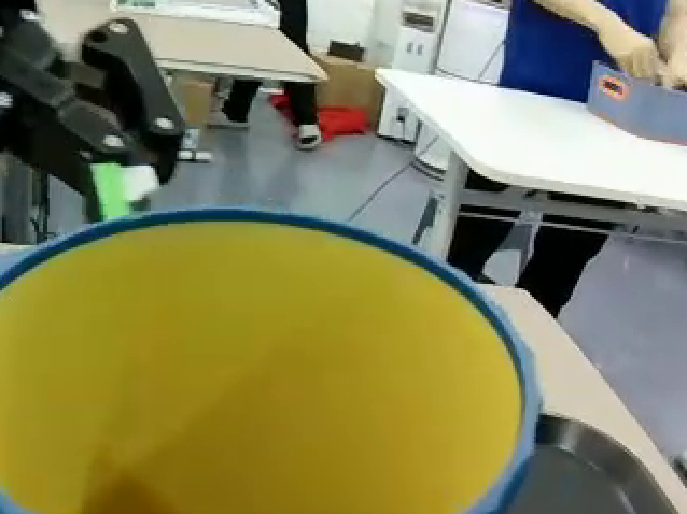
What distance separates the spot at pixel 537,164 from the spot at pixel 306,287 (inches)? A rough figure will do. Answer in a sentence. Measured point to point, the spot at pixel 537,164 and the spot at pixel 306,287 are 35 in apart.
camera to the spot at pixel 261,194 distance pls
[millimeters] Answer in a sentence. Seen from the camera, the spot at pixel 261,194 lies at a depth of 3045 mm.
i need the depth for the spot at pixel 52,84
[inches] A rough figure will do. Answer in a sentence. Relative to the camera, the spot at pixel 52,84 sits at a depth of 9 in.
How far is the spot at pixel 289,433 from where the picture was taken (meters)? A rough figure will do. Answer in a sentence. The distance from the camera to the spot at pixel 289,433 is 0.13 m.
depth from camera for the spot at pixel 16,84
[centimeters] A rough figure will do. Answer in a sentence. The estimated depth of the spot at pixel 16,84 from the camera is 22 cm.
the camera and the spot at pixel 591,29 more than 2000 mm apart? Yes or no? no
